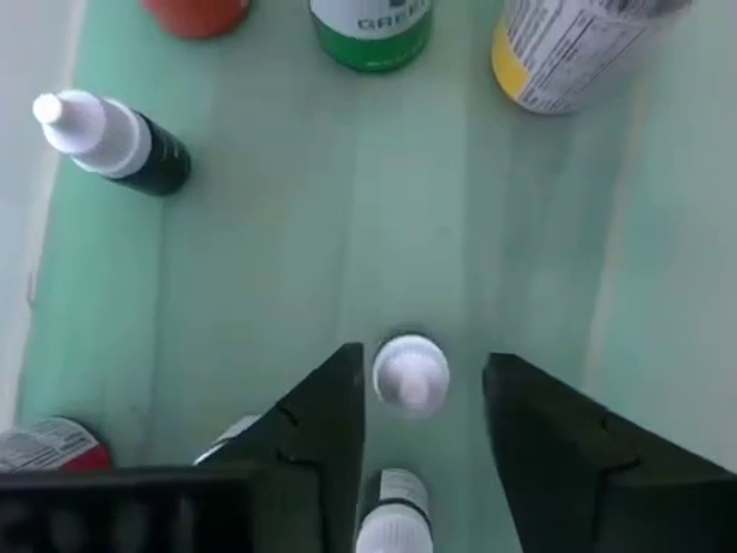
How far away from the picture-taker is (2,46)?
15.0 centimetres

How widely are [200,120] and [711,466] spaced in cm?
14.4

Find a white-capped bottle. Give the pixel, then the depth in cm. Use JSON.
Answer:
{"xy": [412, 370], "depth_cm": 10.0}

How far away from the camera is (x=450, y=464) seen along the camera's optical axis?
14.1cm

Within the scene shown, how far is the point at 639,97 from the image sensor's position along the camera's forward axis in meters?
0.139

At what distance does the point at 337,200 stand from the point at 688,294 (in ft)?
0.341

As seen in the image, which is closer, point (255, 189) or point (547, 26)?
point (547, 26)

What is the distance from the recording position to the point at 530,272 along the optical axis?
0.141 m

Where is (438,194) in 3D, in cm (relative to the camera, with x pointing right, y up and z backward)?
(2.0, 2.4, -14.2)

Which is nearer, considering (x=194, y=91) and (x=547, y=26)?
(x=547, y=26)

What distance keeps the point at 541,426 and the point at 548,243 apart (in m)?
0.076

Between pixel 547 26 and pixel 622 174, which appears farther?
pixel 622 174

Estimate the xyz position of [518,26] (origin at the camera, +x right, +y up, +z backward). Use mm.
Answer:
(35, 59, -116)

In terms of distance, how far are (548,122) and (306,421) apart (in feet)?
0.371

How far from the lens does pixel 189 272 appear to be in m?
0.146

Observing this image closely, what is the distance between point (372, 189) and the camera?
5.65 inches

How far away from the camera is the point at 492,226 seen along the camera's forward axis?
14.1 cm

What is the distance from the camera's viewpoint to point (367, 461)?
0.143 meters
